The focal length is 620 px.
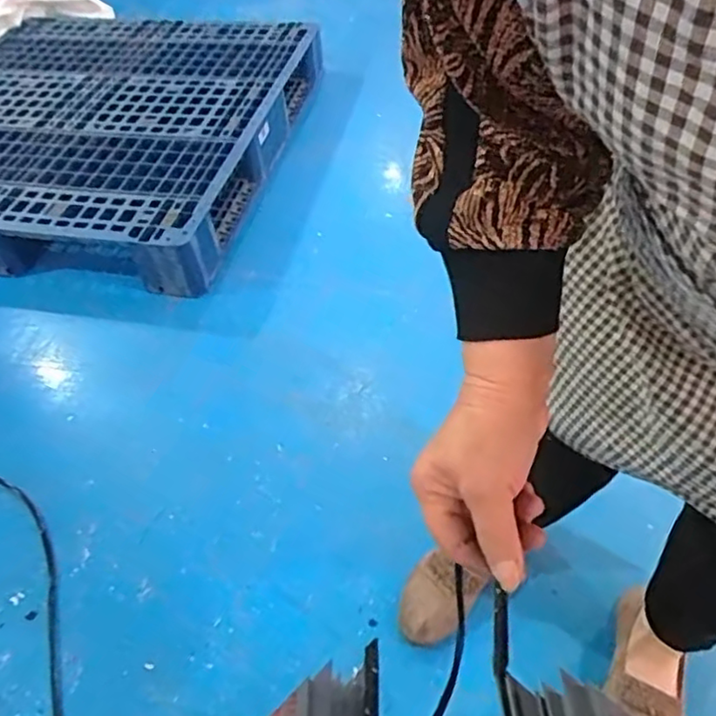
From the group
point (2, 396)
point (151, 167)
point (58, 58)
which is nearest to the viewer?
point (2, 396)

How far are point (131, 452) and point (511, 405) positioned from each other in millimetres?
902

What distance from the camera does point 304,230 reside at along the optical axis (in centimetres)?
143.3

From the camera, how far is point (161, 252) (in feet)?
3.960

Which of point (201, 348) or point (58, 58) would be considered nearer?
point (201, 348)

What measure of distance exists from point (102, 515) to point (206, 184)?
0.712 m

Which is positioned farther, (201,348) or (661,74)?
(201,348)

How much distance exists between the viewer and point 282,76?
5.439 ft

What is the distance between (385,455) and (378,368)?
20.9 centimetres

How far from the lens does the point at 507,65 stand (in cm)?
28.6

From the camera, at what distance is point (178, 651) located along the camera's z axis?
2.977 ft

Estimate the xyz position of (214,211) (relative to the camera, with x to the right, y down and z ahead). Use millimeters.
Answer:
(-341, -349, 1428)

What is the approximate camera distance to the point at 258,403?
1145 mm

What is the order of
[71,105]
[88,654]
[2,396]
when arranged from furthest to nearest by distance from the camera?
[71,105], [2,396], [88,654]

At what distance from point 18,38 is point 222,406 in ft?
5.232

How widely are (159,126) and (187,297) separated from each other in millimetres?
522

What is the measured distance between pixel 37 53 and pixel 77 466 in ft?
4.666

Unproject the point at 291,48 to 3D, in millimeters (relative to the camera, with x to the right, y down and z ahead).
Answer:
(-197, -910, 1734)

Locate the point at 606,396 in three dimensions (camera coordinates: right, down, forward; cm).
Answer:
(22.3, 3.2, 57.7)

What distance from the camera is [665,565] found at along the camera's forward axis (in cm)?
79.3

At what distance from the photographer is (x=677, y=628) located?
784 mm

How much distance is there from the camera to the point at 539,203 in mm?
344

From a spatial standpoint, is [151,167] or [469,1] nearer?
[469,1]
